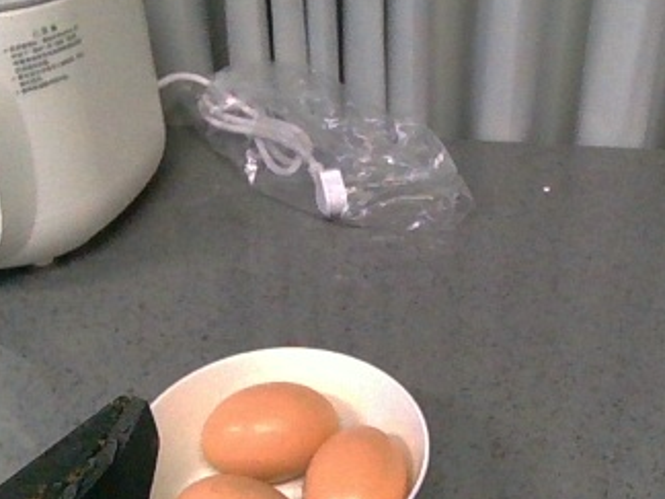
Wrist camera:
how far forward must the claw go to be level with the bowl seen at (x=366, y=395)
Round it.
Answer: Around 8in to go.
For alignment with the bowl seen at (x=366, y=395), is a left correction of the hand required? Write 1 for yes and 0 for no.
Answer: 1
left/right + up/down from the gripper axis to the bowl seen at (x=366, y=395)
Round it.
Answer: The gripper should go 1in left and 7in down.
